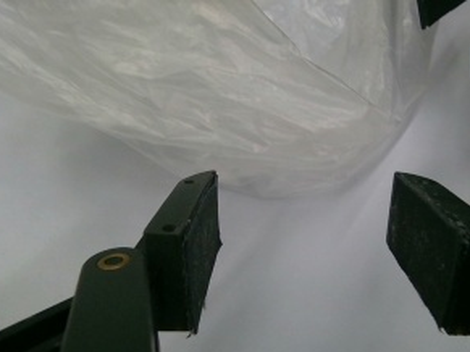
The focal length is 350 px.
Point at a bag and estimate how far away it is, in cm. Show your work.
Position in the image: (194, 89)
Edge pixels: (16, 98), (417, 98)
Size in pixels = 417 - 16 = 401 px
Physical size: about 22.9 cm
Depth = focal length * physical size / size in pixels = 350 * 22.9 / 401 = 20.0 cm
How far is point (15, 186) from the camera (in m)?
0.15
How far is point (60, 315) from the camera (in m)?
0.07
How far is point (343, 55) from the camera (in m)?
0.23
